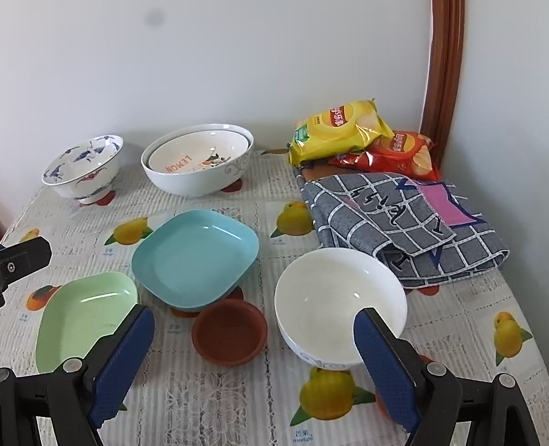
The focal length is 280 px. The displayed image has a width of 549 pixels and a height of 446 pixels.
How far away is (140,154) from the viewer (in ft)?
1.848

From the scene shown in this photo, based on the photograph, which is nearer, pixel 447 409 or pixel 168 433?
pixel 447 409

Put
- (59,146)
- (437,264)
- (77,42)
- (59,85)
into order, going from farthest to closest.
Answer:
(59,146)
(59,85)
(77,42)
(437,264)

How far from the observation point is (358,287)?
0.898 feet

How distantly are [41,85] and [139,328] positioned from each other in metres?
0.662

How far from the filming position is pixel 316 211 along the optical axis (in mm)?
376

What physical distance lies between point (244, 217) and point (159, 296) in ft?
0.580

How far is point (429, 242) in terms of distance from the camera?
324 mm

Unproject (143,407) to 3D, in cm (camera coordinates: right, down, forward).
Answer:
(-12.4, 17.9, 20.6)

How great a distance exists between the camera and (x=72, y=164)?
477 millimetres

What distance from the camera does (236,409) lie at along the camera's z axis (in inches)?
8.35

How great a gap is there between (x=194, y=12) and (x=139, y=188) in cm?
36.1

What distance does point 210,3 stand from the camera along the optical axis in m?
0.395

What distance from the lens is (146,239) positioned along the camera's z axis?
340 mm

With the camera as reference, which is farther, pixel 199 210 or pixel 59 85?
pixel 59 85

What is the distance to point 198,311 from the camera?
10.78 inches

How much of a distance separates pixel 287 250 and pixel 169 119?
38.4 cm

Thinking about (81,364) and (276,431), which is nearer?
(81,364)

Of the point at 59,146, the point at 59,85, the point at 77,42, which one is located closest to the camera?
the point at 77,42

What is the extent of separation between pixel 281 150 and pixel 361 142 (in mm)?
194

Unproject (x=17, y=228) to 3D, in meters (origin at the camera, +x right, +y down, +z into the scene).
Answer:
(-0.538, 0.005, 0.403)

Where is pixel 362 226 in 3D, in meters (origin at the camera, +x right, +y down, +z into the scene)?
(0.097, 0.003, 0.296)

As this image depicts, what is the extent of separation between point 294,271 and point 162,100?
45.2cm
